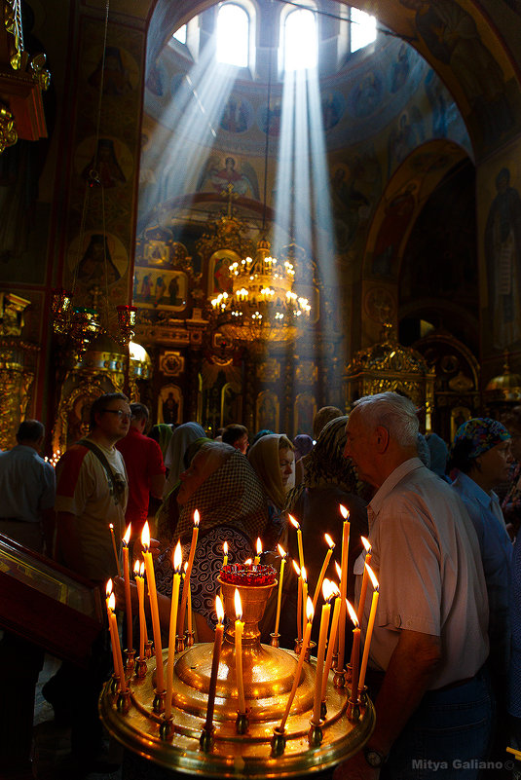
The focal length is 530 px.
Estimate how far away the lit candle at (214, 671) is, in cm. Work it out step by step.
Edges: (220, 599), (209, 731)
Physical size ≈ 20.0 cm
Size in pixels = √((220 - 209)² + (731 - 599)²) = 132 px
Distance = focal length × physical size / size in pixels = 530 × 20.0 / 132 = 80.3 cm
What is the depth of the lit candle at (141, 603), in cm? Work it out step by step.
Edges: (139, 560), (143, 658)
Physical size ≈ 18.9 cm
Size in pixels = √((143 - 139)² + (658 - 560)²) = 98 px
Distance = focal length × physical size / size in pixels = 530 × 18.9 / 98 = 102.2 cm
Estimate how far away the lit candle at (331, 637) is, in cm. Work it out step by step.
Edges: (334, 583), (323, 707)
Physical size ≈ 23.3 cm
Size in pixels = √((334 - 323)² + (707 - 583)²) = 124 px
Distance = focal length × physical size / size in pixels = 530 × 23.3 / 124 = 99.6 cm
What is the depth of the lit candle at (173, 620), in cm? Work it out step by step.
Edges: (179, 542), (168, 719)
Physical size ≈ 28.9 cm
Size in pixels = √((179 - 168)² + (719 - 542)²) = 177 px
Distance = focal length × physical size / size in pixels = 530 × 28.9 / 177 = 86.5 cm
